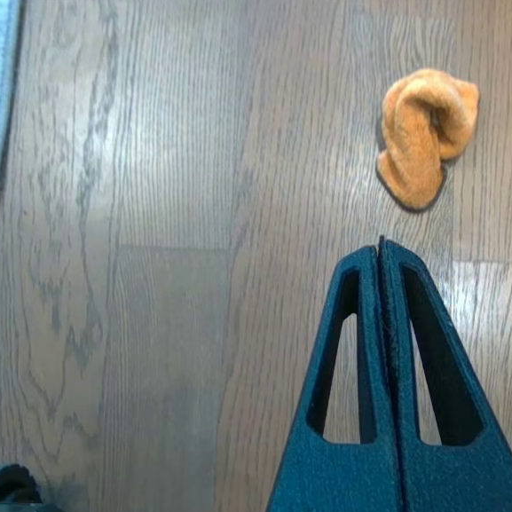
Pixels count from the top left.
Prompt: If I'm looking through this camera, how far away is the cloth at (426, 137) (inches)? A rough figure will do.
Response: 24 in

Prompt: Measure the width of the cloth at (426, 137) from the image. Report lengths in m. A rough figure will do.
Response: 0.10 m

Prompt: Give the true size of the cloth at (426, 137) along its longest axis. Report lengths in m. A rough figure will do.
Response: 0.15 m

